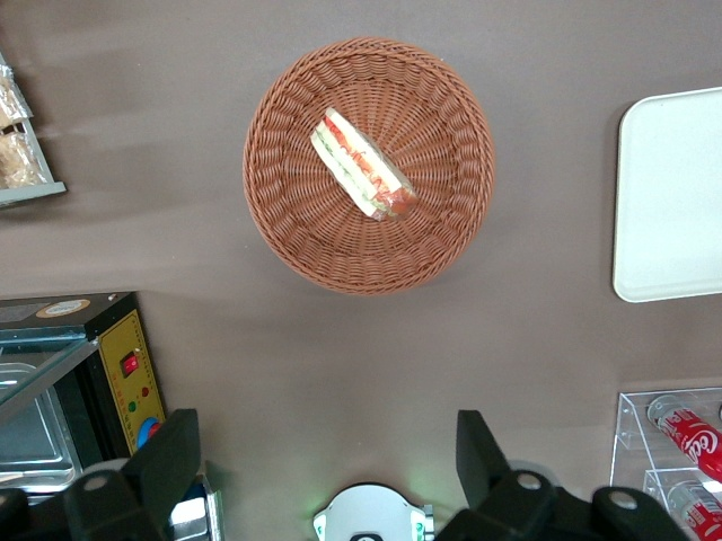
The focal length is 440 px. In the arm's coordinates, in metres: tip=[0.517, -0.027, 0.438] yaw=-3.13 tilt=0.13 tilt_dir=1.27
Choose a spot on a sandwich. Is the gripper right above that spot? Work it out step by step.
Sandwich: pixel (362, 167)
Going straight down, the gripper lands at: (365, 224)
Error right in the picture ≈ 0.001 m
Error up in the picture ≈ 0.076 m
Picture right, in the arm's axes = (cos(yaw), sin(yaw)) = (cos(-3.13), sin(-3.13)) = (-1.000, -0.012)
Picture up, in the arm's axes = (-sin(yaw), cos(yaw)) = (0.012, -1.000)
Move = error right * picture right + error up * picture up = 0.001 * (-1.000, -0.012) + 0.076 * (0.012, -1.000) = (0.000, -0.076) m
New position = tip + move = (0.517, -0.027) + (0.000, -0.076) = (0.517, -0.103) m
Distance to move = sqrt(0.000^2 + (-0.076)^2) = 0.076 m
Lined up (within 0.02 m)? 0.076 >= 0.02, so no
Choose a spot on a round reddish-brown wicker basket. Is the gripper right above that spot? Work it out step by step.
Round reddish-brown wicker basket: pixel (295, 220)
Going straight down, the gripper lands at: (365, 224)
Error right in the picture ≈ -0.091 m
Error up in the picture ≈ 0.005 m
Picture right, in the arm's axes = (cos(yaw), sin(yaw)) = (cos(-3.13), sin(-3.13)) = (-1.000, -0.012)
Picture up, in the arm's axes = (-sin(yaw), cos(yaw)) = (0.012, -1.000)
Move = error right * picture right + error up * picture up = -0.091 * (-1.000, -0.012) + 0.005 * (0.012, -1.000) = (0.091, -0.004) m
New position = tip + move = (0.517, -0.027) + (0.091, -0.004) = (0.608, -0.031) m
Distance to move = sqrt(0.091^2 + (-0.004)^2) = 0.091 m
Lined up (within 0.02 m)? 0.091 >= 0.02, so no
